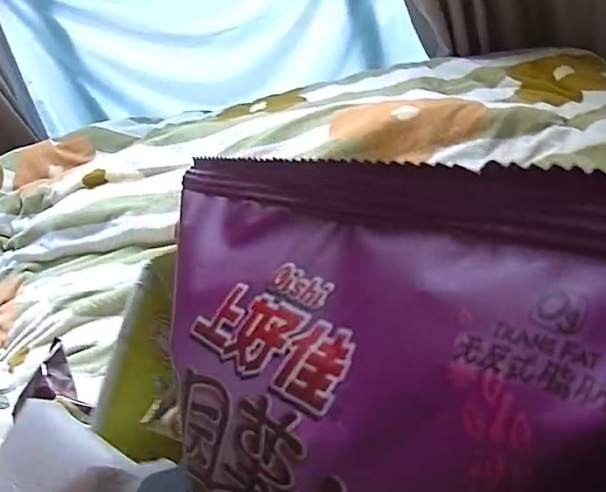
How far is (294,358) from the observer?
0.257 ft

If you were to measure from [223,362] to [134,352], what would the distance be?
0.978ft

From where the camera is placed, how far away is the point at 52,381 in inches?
16.86

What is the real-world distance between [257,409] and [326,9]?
5.052 ft

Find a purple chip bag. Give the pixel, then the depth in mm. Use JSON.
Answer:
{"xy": [478, 373], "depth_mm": 61}

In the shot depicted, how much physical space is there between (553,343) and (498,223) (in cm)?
1.7

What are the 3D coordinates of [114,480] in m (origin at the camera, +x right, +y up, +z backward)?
(-0.060, -0.070, -0.147)

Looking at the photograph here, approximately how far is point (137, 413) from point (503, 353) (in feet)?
1.06

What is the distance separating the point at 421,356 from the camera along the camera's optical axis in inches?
2.61

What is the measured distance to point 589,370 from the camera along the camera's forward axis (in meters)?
0.05

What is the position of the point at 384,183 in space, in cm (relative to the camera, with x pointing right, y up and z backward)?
(1.2, 0.9, -7.7)

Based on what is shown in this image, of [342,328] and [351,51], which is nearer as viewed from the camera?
[342,328]

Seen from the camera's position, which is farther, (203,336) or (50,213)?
(50,213)

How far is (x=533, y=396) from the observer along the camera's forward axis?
0.06 metres

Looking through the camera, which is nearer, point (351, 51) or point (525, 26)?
point (525, 26)

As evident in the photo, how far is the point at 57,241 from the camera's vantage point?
3.692 feet

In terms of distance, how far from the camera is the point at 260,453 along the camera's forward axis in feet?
0.26

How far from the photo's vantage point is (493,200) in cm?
6.5
